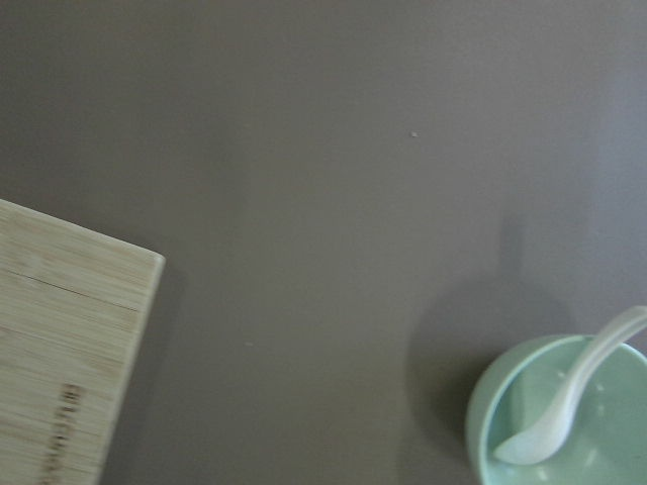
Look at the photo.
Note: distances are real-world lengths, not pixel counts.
how far the spot at [130, 351] from the spot at [164, 315]
Roughly is fine. Say it as you would aloud.
one inch
how far the spot at [177, 180] from the spot at [645, 37]
Roughly is fine. Say it as you would aloud.
thirteen inches
how far the spot at [424, 71] from the spot at [156, 357]
Roughly is fine. Say it as you would aloud.
ten inches
